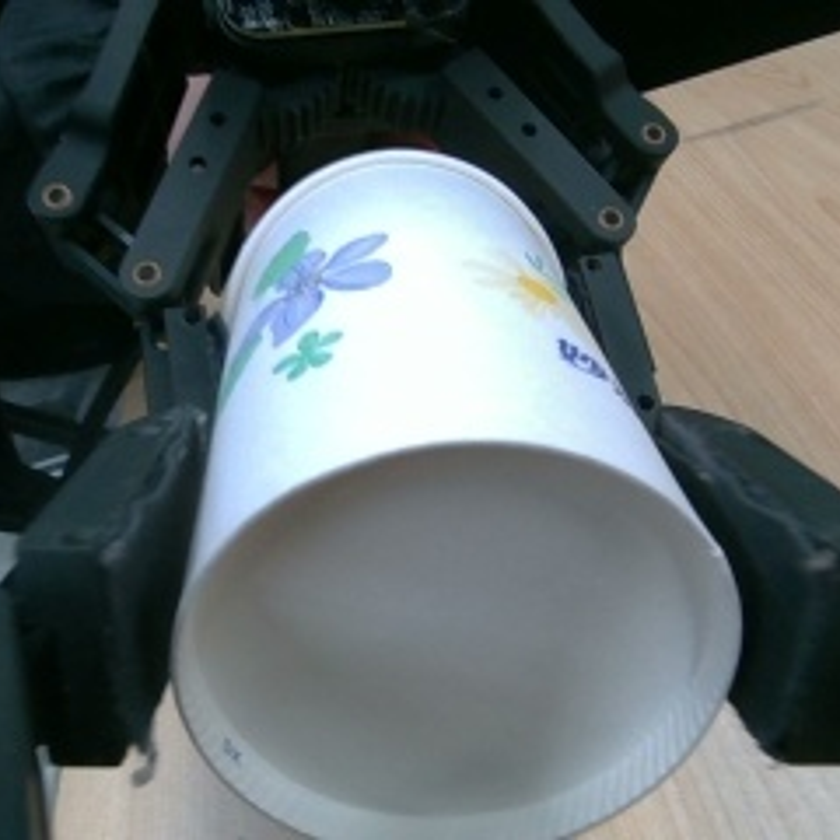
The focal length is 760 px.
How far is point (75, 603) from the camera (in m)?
0.07
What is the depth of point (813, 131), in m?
0.39
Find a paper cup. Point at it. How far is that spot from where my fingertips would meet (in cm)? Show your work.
Where the fingertips would meet: pixel (422, 464), depth ≈ 11.2 cm
Paper cup: pixel (460, 638), depth ≈ 7.2 cm
Ahead = object depth - fingertip depth = 7.2 - 11.2 = -4.0 cm
Right of the fingertips ≈ 0.0 cm
Down from the fingertips ≈ 1.4 cm
Straight-line distance = √(ahead² + right² + down²) = √((-4.0)² + 0.0² + 1.4²) = 4.2 cm
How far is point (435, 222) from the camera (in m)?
0.09
